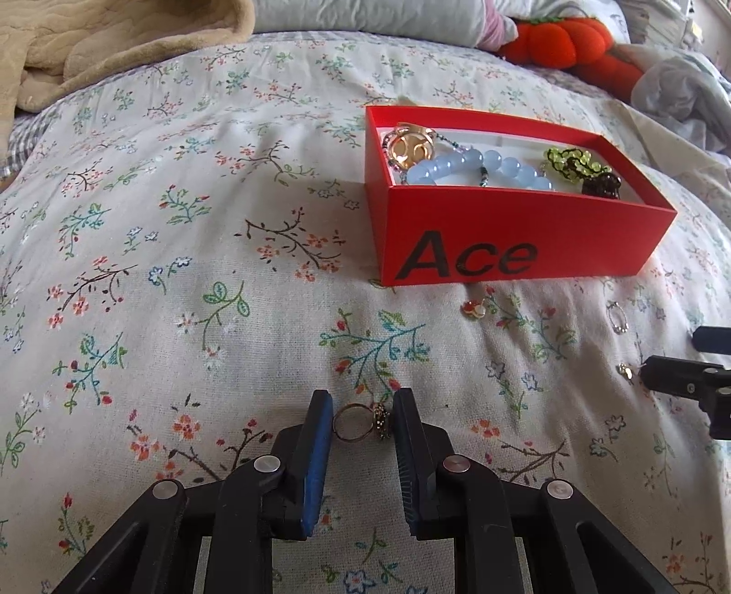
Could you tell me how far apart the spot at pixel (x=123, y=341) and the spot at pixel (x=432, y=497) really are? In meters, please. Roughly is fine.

0.14 m

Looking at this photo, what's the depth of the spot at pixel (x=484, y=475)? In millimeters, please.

73 mm

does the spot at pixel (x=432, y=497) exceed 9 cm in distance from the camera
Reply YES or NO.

NO

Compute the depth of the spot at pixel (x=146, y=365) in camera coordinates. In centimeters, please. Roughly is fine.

12 cm

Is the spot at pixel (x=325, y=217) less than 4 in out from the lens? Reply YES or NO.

NO

